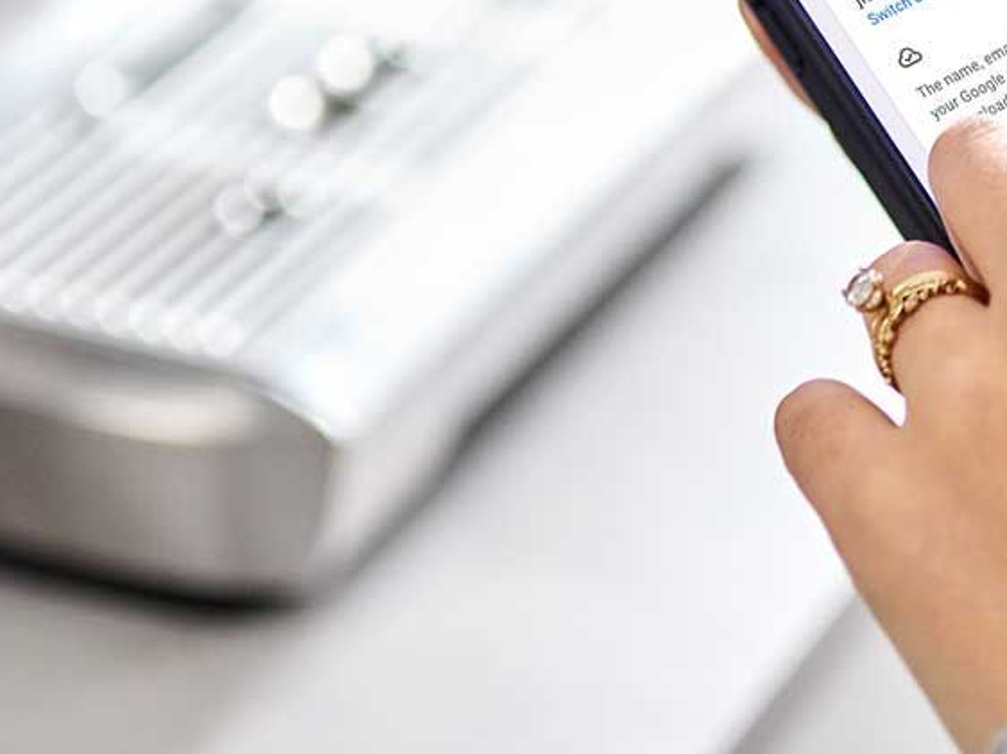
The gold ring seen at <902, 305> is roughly 0.016 metres across.
